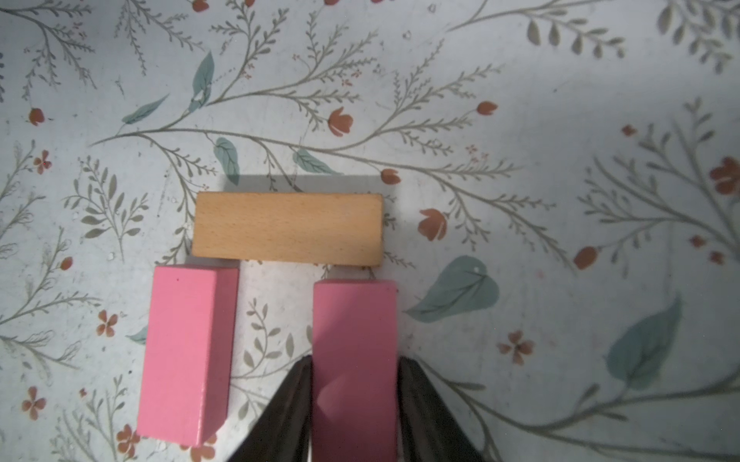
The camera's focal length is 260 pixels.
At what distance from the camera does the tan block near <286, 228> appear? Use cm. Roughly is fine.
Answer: 10 cm
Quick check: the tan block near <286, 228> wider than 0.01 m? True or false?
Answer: True
